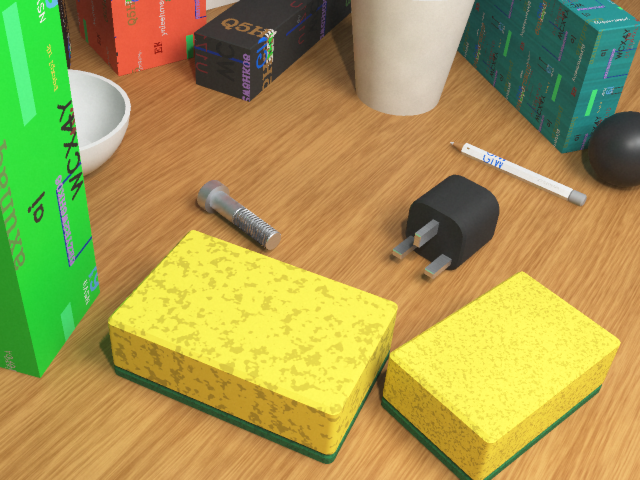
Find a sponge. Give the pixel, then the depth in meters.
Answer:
(497,376), 0.369 meters

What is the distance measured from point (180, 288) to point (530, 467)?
180mm

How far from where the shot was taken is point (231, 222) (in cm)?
48.6

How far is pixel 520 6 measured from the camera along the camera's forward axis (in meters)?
0.583

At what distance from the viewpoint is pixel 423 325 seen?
44.2cm

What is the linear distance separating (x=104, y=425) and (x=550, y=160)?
34.1cm

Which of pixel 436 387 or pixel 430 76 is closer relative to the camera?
pixel 436 387

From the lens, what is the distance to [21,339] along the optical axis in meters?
0.383

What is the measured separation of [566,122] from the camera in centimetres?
56.0

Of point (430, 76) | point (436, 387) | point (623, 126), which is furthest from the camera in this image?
point (430, 76)

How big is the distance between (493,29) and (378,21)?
11.6 cm

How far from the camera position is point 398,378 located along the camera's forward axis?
0.378 metres

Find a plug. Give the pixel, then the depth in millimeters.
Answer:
(449, 224), 455 millimeters

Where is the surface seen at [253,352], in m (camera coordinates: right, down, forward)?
(-0.029, 0.049, 0.370)

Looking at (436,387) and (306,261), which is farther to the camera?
(306,261)

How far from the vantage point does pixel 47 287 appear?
38.5cm

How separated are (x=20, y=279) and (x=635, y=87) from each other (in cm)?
48.8

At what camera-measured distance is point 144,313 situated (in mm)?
384

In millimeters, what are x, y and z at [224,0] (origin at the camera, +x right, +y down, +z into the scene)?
(-80, -200, 705)
